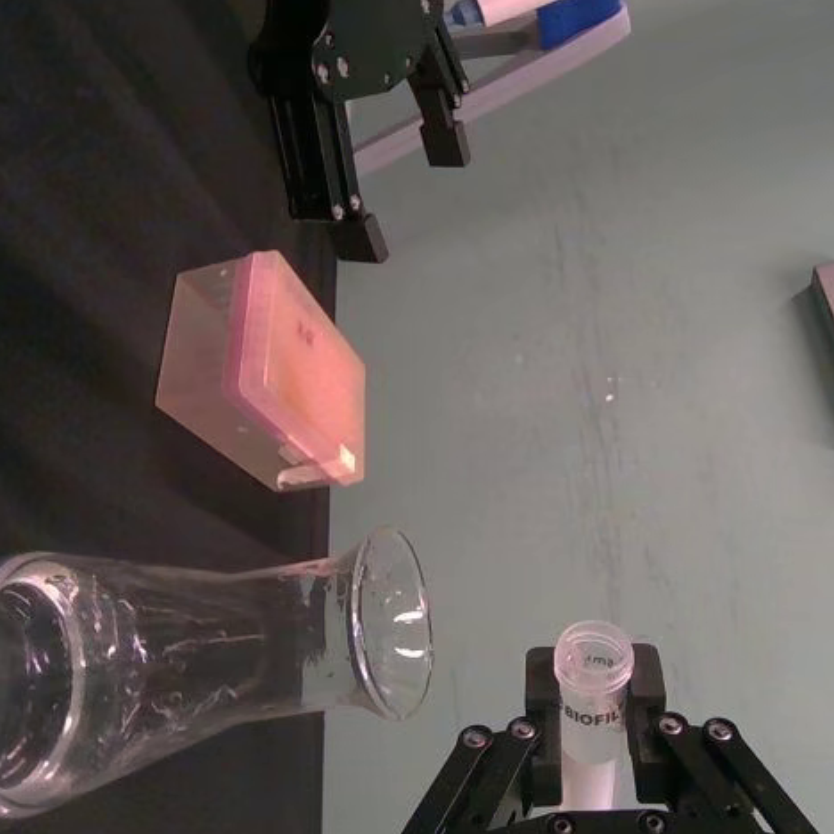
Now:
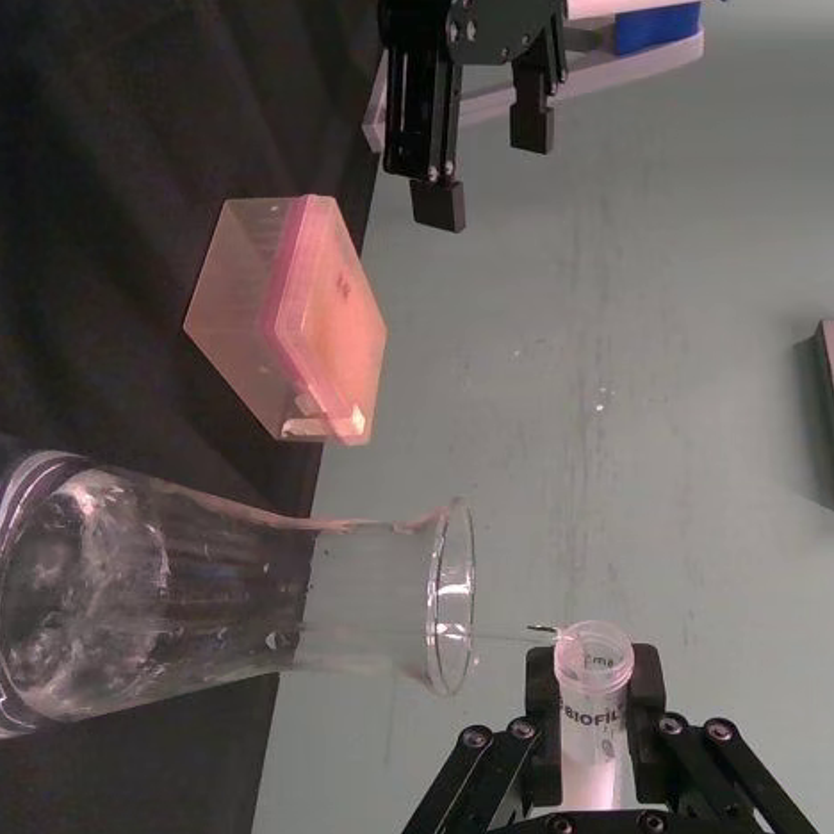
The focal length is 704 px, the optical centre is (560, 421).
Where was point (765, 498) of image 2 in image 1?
[789, 456]
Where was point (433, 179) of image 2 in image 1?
[340, 217]
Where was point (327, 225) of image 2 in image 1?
[275, 278]
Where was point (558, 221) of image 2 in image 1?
[537, 222]
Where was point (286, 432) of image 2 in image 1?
[282, 483]
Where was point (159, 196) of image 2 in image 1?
[106, 285]
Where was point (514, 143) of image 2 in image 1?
[431, 162]
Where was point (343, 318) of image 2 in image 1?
[311, 364]
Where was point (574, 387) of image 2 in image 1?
[580, 382]
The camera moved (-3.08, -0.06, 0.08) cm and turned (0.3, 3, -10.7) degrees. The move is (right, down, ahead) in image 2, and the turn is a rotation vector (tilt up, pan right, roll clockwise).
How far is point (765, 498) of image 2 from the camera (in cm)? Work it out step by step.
In image 1: (789, 456)
Lens distortion: small
With the camera's turn undone = (789, 456) rotated by (-0.3, -3, 10.7) degrees = (739, 497)
Shift in x = 739 − 765 = -26 px
Pixels from centre = 739 − 560 = 179 px
Depth = (focal length × move right − pixels from centre × move ahead) / shift = (704 × (-3.08) − 179 × 0.08) / (-26) = (-2168.32 − 14.32) / (-26) = -2182.64 / (-26) = 83.9 cm
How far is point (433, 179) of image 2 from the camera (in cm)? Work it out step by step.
In image 1: (340, 217)
Lens distortion: small
With the camera's turn undone = (340, 217) rotated by (-0.3, -3, 10.7) degrees = (342, 176)
Shift in x = 342 − 433 = -91 px
Pixels from centre = 342 − 560 = -218 px
Depth = (focal length × move right − pixels from centre × move ahead) / shift = (704 × (-3.08) − (-218) × 0.08) / (-91) = (-2168.32 − (-17.44)) / (-91) = -2150.88 / (-91) = 23.6 cm
